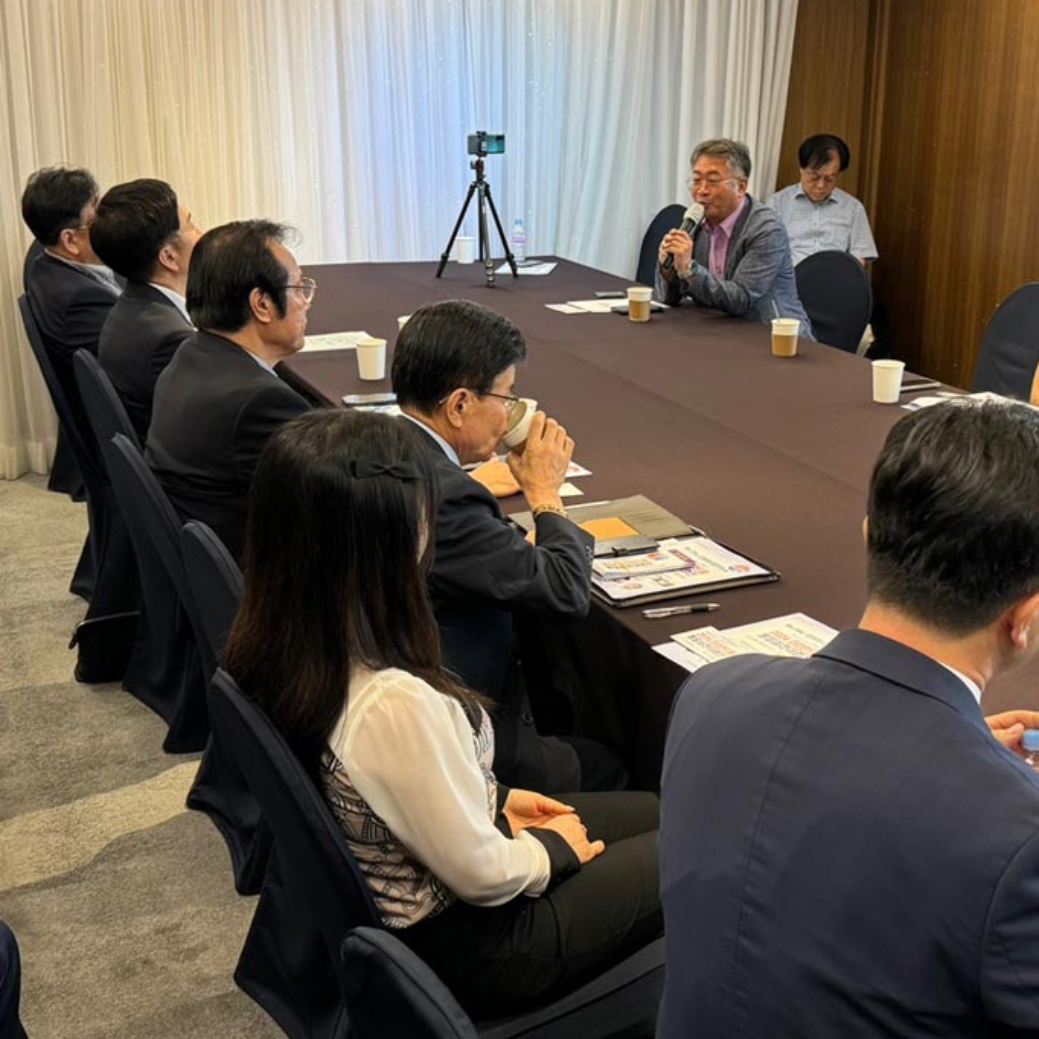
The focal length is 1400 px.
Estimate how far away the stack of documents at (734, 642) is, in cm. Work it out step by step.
Edges: (657, 653), (836, 630)
True span ≈ 27.6 cm
Span in pixels = sqrt((836 - 657)^2 + (653 - 630)^2) = 180 px
Depth = focal length * true span / span in pixels = 1400 * 27.6 / 180 = 214.7 cm
